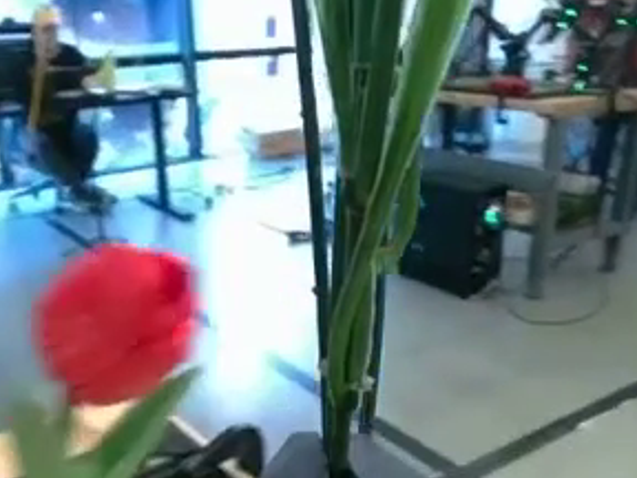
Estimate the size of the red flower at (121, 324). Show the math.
Actual size ≈ 4.0 cm
Opposite edges: (32, 324), (195, 324)
Size in pixels = 195 - 32 = 163 px
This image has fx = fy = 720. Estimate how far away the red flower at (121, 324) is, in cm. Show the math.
Distance = focal length * actual size / size in pixels = 720 * 4.0 / 163 = 17.7 cm
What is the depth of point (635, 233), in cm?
402.3
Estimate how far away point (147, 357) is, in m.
0.170
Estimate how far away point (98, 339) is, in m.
0.164
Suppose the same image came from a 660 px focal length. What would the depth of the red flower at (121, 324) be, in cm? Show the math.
Distance = focal length * actual size / size in pixels = 660 * 4.0 / 163 = 16.2 cm
